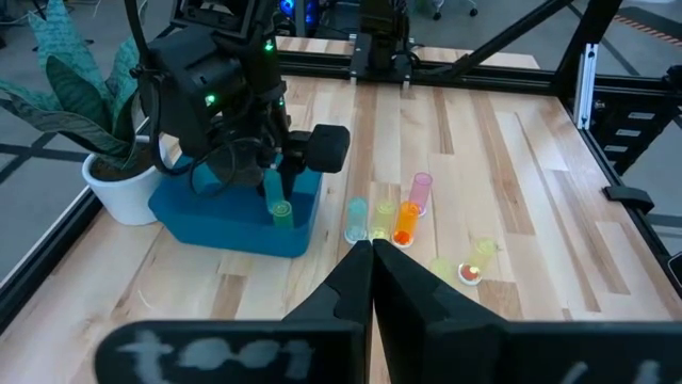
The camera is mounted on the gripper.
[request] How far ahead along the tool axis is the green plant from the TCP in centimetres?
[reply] 25.8 cm along the approach axis.
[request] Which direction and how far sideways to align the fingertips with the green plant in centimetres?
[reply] It comes to 27.6 cm to the left.
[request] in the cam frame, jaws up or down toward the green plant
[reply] Should be up.
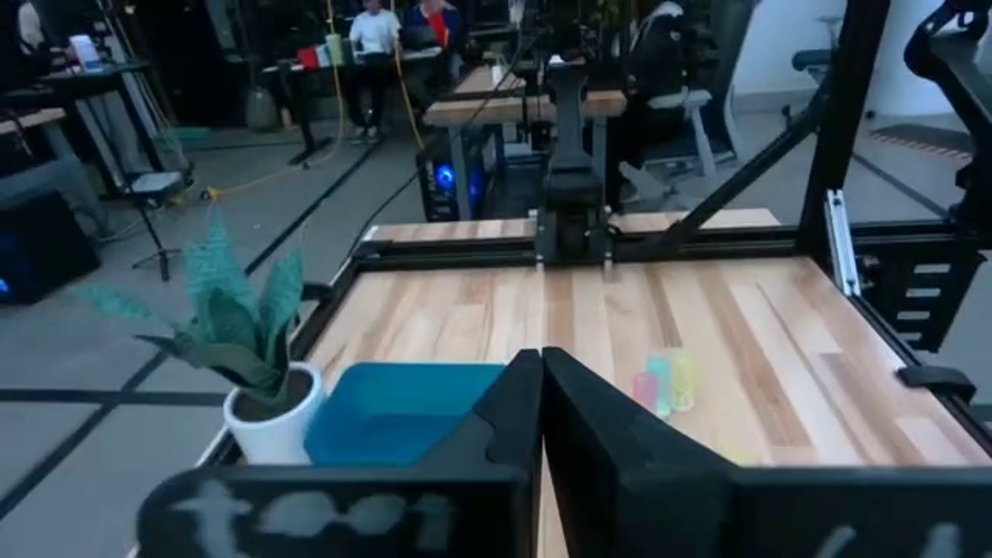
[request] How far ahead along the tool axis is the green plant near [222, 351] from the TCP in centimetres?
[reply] 26.2 cm along the approach axis.
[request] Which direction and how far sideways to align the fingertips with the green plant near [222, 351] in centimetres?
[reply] It comes to 23.4 cm to the left.
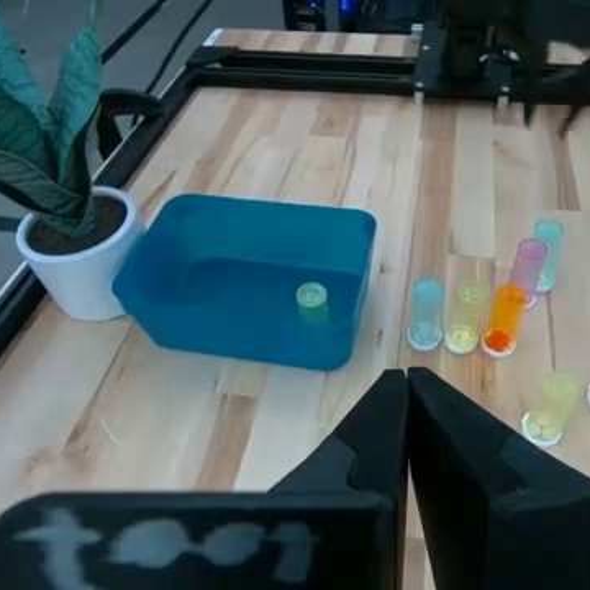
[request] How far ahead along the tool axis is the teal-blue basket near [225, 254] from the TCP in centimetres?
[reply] 38.3 cm along the approach axis.
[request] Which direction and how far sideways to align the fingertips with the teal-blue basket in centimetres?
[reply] It comes to 13.9 cm to the left.
